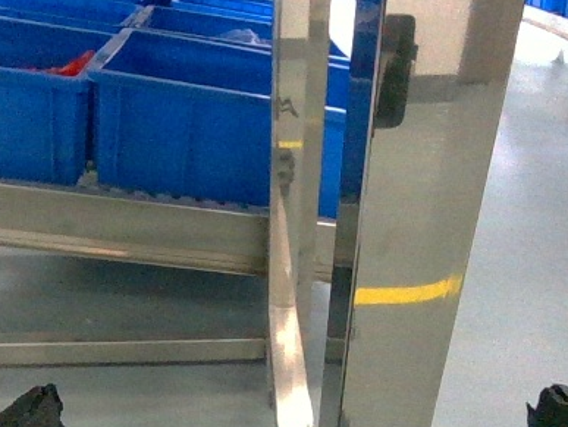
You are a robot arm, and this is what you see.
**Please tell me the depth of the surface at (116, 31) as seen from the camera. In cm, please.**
approx. 124.7 cm

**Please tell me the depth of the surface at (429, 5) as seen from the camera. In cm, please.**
approx. 16.0 cm

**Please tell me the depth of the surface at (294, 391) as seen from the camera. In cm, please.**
approx. 64.4 cm

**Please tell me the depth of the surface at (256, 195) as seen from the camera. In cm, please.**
approx. 91.0 cm

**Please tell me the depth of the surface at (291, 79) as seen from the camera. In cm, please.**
approx. 67.5 cm

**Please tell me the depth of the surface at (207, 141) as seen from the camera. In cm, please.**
approx. 86.1 cm

